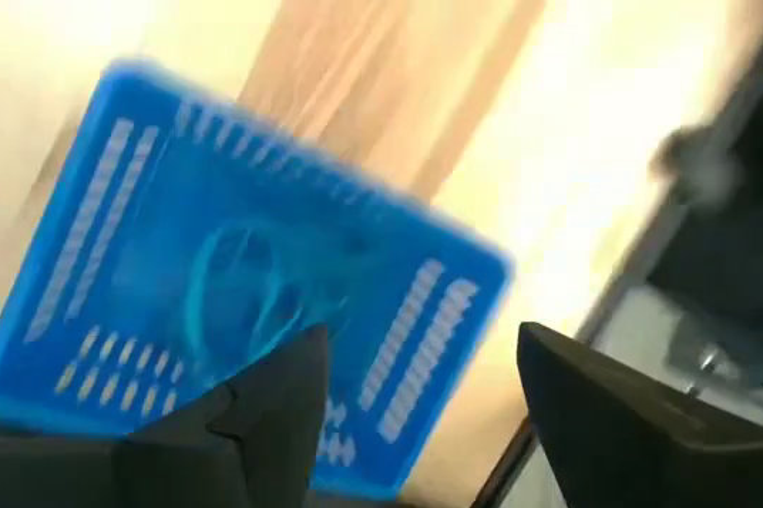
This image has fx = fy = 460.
- lateral correction for the blue tray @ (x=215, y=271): Left.
- TCP to the blue tray along tool axis: 9.0 centimeters.
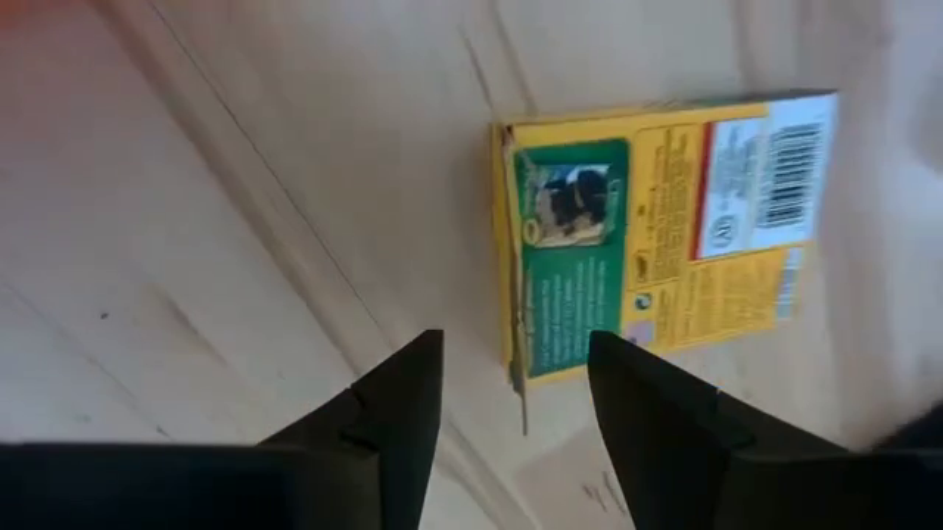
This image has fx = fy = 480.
- lateral correction for the yellow box @ (x=647, y=234): Right.
- TCP to the yellow box @ (x=647, y=234) along tool axis: 3.0 centimeters.
